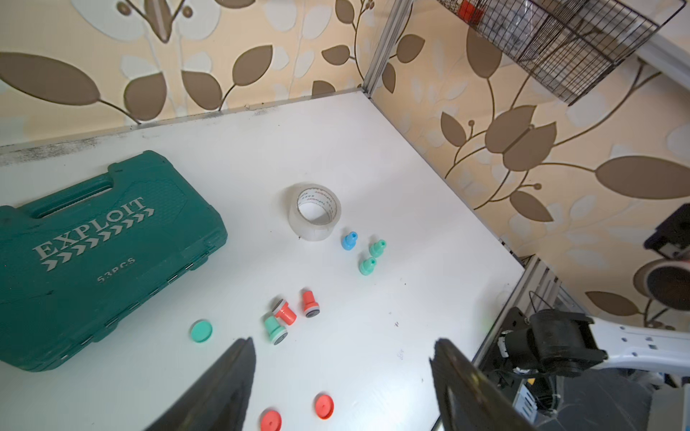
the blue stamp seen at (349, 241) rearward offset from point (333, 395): 113 mm
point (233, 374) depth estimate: 79 mm
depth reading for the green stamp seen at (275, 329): 353 mm
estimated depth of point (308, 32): 587 mm
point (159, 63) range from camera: 444 mm
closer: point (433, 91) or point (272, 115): point (272, 115)
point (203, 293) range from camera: 364 mm
